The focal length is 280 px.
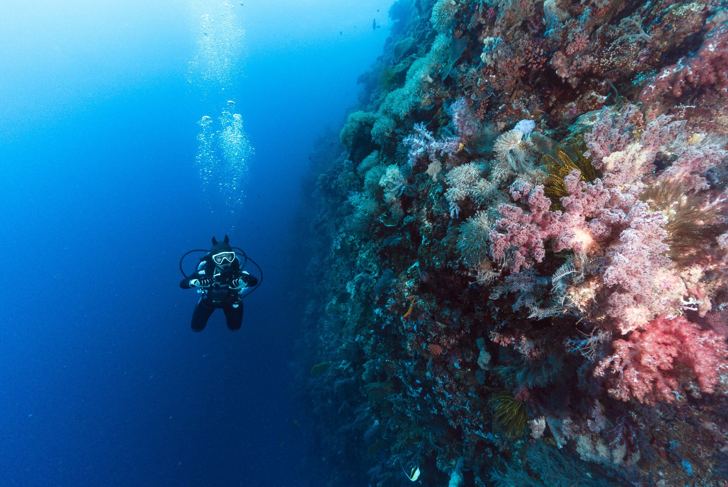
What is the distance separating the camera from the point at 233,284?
7935 millimetres

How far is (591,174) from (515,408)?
301 cm

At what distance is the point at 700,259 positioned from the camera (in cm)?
198

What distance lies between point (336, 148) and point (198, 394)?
18.0 metres

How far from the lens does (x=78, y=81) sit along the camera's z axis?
76.4 m

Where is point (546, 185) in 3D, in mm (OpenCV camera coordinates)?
(1886, -588, 2710)

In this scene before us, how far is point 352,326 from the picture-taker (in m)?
10.0

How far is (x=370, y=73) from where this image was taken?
77.0 feet

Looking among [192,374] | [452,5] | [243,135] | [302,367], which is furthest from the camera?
[243,135]

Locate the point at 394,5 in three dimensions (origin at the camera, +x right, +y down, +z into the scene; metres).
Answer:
(3.40, -24.96, 29.09)

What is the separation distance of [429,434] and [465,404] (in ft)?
6.75

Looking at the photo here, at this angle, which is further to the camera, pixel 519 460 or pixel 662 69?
pixel 519 460

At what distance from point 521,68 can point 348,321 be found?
915 centimetres

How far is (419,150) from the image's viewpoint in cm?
493

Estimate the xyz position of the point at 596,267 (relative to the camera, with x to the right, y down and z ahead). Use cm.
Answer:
(193, 20, 215)

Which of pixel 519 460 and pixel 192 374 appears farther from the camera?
pixel 192 374

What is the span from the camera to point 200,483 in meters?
14.1

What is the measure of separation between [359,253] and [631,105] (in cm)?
571

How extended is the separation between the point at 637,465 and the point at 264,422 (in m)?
15.5

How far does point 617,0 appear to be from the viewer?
3.78 m

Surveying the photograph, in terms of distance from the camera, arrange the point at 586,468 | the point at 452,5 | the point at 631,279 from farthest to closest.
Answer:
1. the point at 452,5
2. the point at 586,468
3. the point at 631,279

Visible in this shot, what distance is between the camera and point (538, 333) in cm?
319

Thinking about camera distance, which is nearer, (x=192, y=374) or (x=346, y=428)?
(x=346, y=428)
